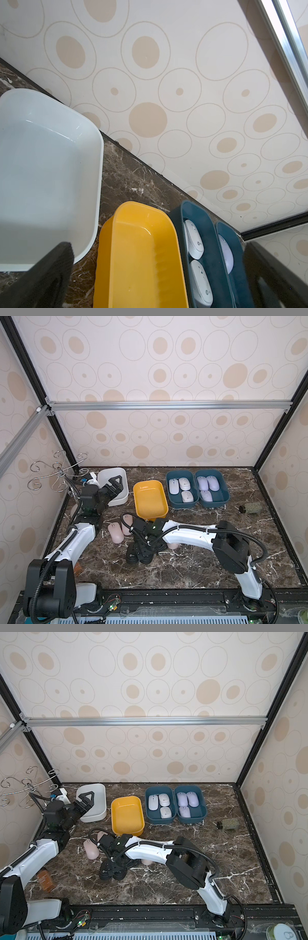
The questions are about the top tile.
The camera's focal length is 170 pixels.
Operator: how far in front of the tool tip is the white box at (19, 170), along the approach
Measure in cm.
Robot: Roughly 17.0 centimetres ahead of the tips.
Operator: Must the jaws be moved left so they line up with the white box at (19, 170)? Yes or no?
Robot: yes
